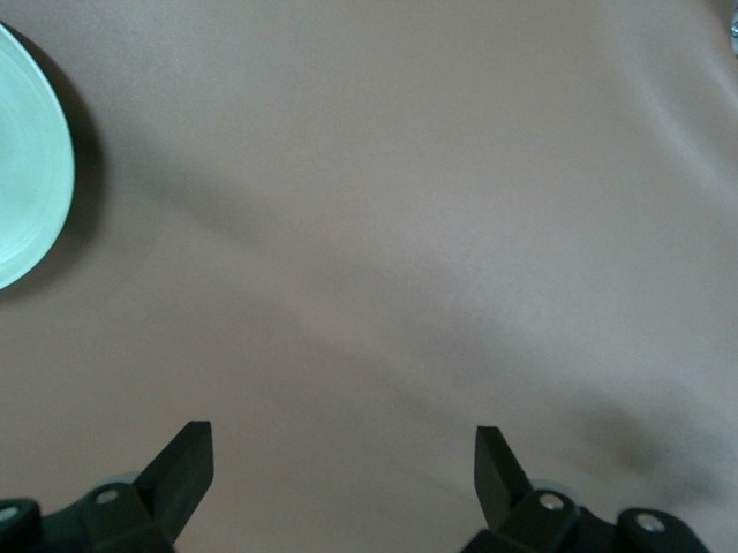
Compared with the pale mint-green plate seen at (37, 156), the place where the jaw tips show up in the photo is lower.
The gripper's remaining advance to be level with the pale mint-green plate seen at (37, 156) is 0.139 m.
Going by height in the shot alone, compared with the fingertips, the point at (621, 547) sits lower.
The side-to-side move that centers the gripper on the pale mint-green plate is 0.211 m to the left.
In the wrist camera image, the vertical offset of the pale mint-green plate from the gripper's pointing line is 0.133 m up.
